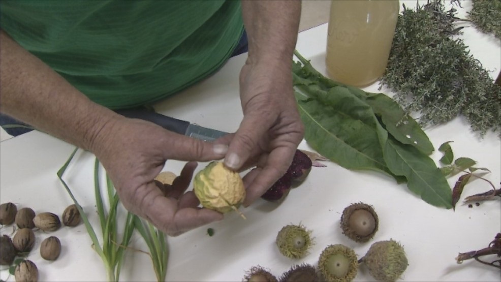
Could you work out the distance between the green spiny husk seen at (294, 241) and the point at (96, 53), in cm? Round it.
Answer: Approx. 33 cm
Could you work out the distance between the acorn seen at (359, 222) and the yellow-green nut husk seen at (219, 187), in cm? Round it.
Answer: Approx. 17 cm
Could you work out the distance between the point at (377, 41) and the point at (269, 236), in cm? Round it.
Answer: Approx. 29 cm
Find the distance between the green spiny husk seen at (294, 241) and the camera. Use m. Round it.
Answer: Approx. 0.71 m
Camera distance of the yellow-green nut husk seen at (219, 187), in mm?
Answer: Approx. 656 mm
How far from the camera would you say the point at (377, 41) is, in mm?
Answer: Approx. 838 mm
